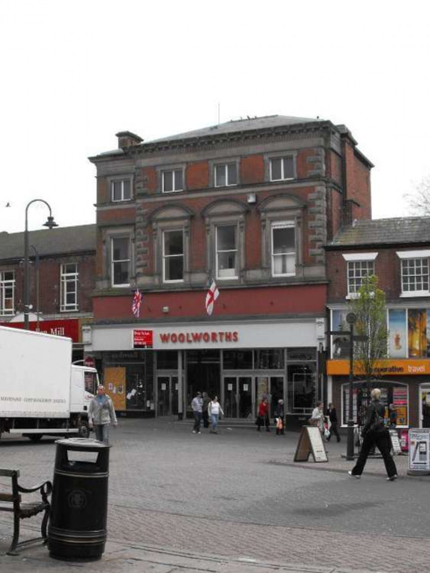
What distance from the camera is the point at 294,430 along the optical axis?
3928 cm

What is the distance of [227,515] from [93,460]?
3.63 metres

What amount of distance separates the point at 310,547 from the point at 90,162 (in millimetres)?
38066

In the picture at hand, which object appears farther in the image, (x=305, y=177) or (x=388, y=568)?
(x=305, y=177)

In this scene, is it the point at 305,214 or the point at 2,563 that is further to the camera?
the point at 305,214

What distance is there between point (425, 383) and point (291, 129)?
13288 mm

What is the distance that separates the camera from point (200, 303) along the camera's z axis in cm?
4219

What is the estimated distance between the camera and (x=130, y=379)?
44.0m

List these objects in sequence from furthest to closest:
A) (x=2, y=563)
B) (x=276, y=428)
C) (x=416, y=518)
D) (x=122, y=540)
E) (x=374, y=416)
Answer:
1. (x=276, y=428)
2. (x=374, y=416)
3. (x=416, y=518)
4. (x=122, y=540)
5. (x=2, y=563)

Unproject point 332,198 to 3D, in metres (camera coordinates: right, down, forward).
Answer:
(5.59, -4.16, 41.03)

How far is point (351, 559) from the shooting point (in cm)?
952

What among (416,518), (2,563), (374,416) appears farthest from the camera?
(374,416)

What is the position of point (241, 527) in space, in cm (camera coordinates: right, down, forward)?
(36, 326, 1170)

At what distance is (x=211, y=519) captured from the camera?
12297mm

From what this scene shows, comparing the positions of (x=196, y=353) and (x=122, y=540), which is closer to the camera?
(x=122, y=540)

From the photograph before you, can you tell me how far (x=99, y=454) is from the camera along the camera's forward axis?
9.34 metres

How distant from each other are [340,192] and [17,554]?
34982 millimetres

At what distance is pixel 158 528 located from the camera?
37.6ft

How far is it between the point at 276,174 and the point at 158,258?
7.27m

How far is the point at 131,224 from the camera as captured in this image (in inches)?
1751

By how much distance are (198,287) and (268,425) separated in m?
7.99

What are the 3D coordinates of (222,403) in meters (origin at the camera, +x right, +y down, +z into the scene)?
(0.36, 5.61, 41.53)

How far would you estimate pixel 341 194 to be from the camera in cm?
4244
